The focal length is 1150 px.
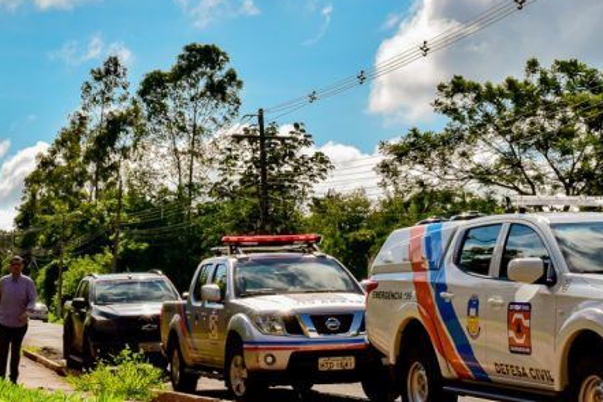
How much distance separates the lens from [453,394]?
977 cm

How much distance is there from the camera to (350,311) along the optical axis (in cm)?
1351

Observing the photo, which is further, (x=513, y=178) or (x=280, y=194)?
(x=280, y=194)

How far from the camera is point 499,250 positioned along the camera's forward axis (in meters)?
9.50

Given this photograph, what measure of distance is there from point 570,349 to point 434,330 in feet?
5.97

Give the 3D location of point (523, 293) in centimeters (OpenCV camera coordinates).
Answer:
(169, 70, 885)

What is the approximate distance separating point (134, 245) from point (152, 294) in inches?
2229

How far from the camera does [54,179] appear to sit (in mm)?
71331

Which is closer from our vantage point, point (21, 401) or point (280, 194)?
point (21, 401)

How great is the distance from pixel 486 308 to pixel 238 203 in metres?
58.4

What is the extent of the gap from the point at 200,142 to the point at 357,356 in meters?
54.9

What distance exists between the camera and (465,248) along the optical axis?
9.97m

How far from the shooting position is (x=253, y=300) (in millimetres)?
13882

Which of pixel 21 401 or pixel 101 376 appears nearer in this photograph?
pixel 21 401

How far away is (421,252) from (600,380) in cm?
292

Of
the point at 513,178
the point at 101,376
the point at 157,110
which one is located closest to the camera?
the point at 101,376

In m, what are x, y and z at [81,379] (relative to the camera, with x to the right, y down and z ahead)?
(-2.88, 2.34, 14.92)

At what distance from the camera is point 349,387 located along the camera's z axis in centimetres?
1609

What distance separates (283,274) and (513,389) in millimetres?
6171

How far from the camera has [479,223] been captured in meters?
10.0

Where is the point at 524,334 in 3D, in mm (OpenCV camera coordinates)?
(1671, 1001, 8719)

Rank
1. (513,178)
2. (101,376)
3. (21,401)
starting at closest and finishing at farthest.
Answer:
(21,401), (101,376), (513,178)

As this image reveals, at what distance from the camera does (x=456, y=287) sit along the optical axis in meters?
9.69
